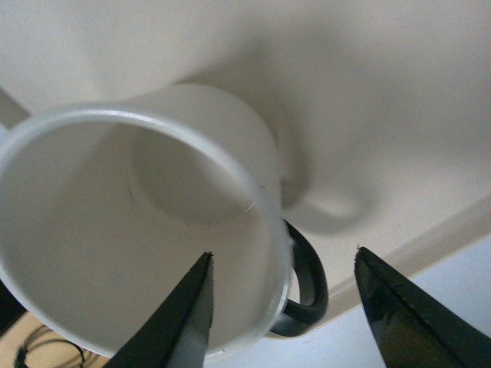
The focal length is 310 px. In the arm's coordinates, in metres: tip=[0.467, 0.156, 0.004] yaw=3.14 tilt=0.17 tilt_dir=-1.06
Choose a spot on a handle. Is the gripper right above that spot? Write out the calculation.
Handle: pixel (308, 286)
Spot straight below the gripper: (269, 256)
Error right in the picture ~ 0.017 m
Error up in the picture ~ -0.024 m
Picture right, in the arm's axes = (cos(yaw), sin(yaw)) = (cos(3.14), sin(3.14)) = (-1.000, 0.002)
Picture up, in the arm's axes = (-sin(yaw), cos(yaw)) = (-0.002, -1.000)
Move = error right * picture right + error up * picture up = 0.017 * (-1.000, 0.002) + (-0.024) * (-0.002, -1.000) = (-0.017, 0.024) m
New position = tip + move = (0.467, 0.156) + (-0.017, 0.024) = (0.450, 0.180) m
Length of the move = sqrt((-0.017)**2 + 0.024**2) = 0.029 m
Lined up (within 0.02 m)? 0.029 >= 0.02, so no
